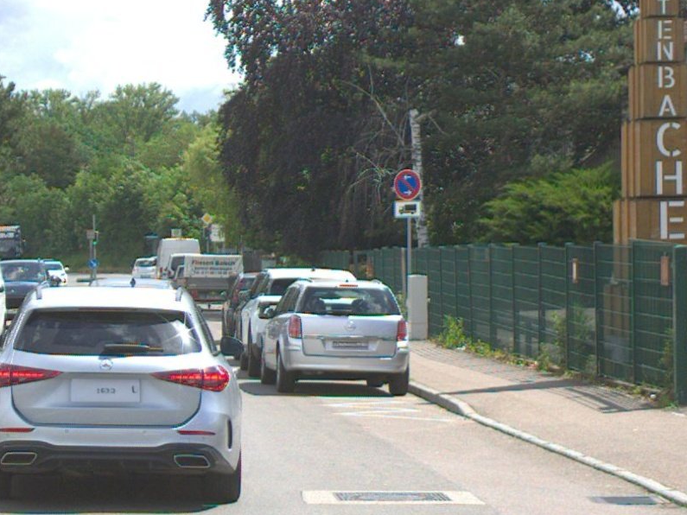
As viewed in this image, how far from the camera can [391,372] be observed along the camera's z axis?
3873cm

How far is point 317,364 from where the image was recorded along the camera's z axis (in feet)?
124

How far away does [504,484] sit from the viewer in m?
22.5

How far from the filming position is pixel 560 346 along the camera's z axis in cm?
4347

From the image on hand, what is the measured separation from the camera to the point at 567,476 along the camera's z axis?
23441 mm

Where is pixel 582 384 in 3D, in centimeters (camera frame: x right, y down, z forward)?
(304, 160, 3804)

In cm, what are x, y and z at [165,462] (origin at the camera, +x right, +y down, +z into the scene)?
(-112, 128, 1850)

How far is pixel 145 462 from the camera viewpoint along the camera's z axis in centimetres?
1841

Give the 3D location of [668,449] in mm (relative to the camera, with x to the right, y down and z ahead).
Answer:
(2871, 1689, 26387)

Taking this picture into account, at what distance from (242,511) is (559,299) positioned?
24257 millimetres

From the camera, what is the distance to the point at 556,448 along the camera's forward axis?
2747 cm

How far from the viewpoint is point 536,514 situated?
19815 millimetres

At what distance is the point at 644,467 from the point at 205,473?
677 cm

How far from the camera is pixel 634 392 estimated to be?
35436 millimetres

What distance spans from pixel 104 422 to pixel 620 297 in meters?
19.9

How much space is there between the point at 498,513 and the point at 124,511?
2.47 m
